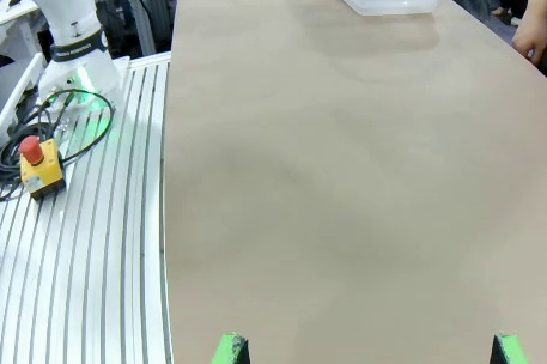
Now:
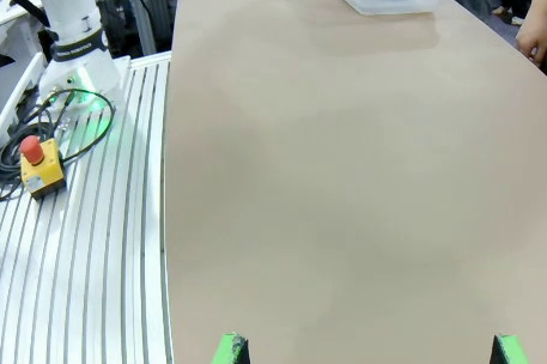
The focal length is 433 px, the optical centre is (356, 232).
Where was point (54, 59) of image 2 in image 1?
[53, 59]
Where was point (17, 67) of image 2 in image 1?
[16, 67]
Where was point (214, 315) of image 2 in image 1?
[214, 314]
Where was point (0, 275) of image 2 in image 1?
[0, 274]
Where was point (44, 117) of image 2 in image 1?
[44, 118]
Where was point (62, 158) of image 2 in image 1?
[62, 158]
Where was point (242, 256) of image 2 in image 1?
[241, 256]
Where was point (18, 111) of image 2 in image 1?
[18, 112]
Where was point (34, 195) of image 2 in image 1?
[33, 195]
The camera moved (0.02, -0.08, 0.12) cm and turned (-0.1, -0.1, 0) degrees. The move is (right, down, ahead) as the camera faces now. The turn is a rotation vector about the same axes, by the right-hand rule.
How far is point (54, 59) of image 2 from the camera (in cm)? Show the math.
Match in image 1: (53, 59)
Lens distortion: too large to triangulate
Depth by eye ≈ 71.9 cm
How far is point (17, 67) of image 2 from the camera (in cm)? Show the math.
Match in image 1: (16, 67)
Lens distortion: too large to triangulate
Depth by eye ≈ 83.9 cm
